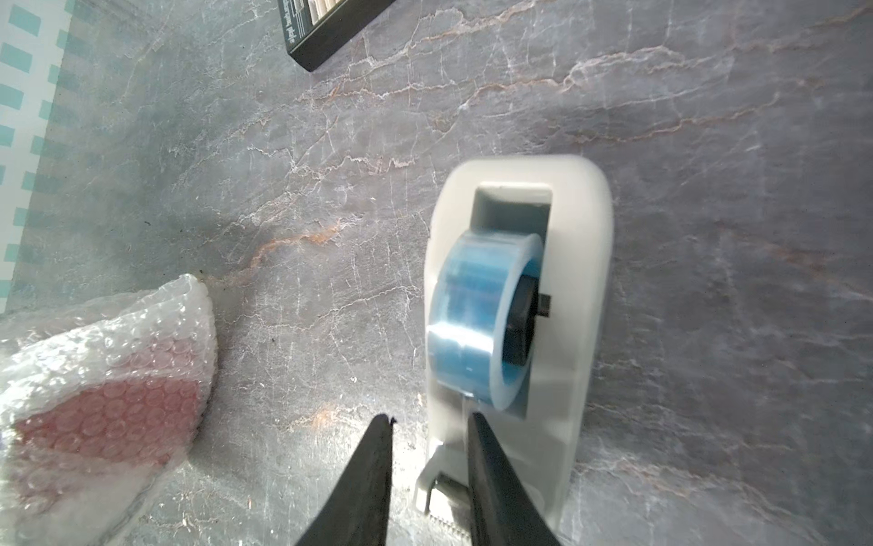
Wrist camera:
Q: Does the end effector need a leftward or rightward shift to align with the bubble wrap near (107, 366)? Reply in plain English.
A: To reach the bubble wrap, the hand has to go left.
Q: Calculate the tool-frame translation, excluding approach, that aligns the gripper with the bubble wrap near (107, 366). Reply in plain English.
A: The alignment correction needed for the bubble wrap near (107, 366) in the gripper's own frame is 6.5 inches left and 1.0 inches down.
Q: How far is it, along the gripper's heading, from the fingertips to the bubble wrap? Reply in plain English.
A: Depth-wise, along the approach, the bubble wrap lies in front of the fingers by 2.1 inches.
